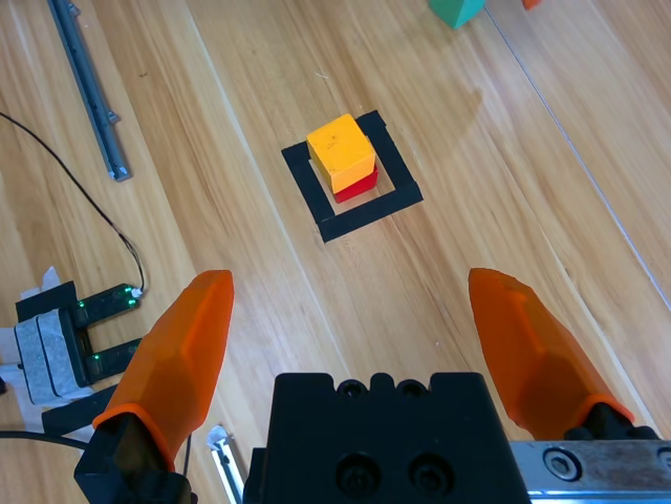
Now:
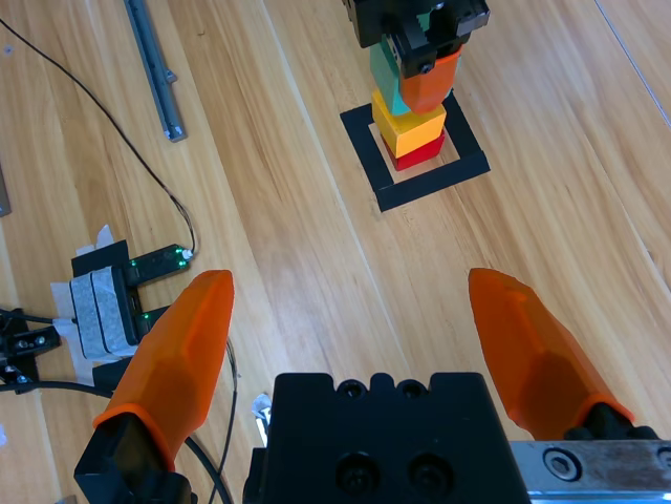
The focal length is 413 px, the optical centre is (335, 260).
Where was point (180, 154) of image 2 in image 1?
[126, 194]
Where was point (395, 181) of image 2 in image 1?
[336, 212]
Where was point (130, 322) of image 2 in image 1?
[80, 364]
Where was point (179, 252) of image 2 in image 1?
[129, 291]
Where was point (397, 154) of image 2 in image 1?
[337, 188]
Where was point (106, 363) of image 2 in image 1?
[56, 407]
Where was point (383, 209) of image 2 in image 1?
[325, 240]
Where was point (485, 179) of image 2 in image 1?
[419, 207]
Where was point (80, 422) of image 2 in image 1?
[29, 470]
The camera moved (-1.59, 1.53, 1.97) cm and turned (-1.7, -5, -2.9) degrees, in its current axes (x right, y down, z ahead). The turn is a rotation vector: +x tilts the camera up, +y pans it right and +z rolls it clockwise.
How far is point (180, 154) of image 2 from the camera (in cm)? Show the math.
Same point in image 1: (126, 194)
Lens distortion: small
With the camera's turn undone = (126, 194) rotated by (1.7, 5, 2.9) degrees = (172, 175)
Parallax in y = 175 − 154 = 21 px
Pixels from centre = 175 − 260 = -85 px
Depth = (focal length × move down − pixels from centre × move ahead) ÷ parallax = (413 × 1.53 − (-85) × 1.97) ÷ 21 = (631.89 − (-167.45)) ÷ 21 = 799.34 ÷ 21 = 38.1 cm
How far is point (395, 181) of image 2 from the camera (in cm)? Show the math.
Same point in image 1: (336, 212)
Lens distortion: small
With the camera's turn undone = (336, 212) rotated by (1.7, 5, 2.9) degrees = (375, 200)
Parallax in x = 375 − 395 = -20 px
Pixels from centre = 375 − 335 = 40 px
Depth = (focal length × move right − pixels from centre × move ahead) ÷ parallax = (413 × (-1.59) − 40 × 1.97) ÷ (-20) = (-656.67 − 78.8) ÷ (-20) = -735.47 ÷ (-20) = 36.8 cm
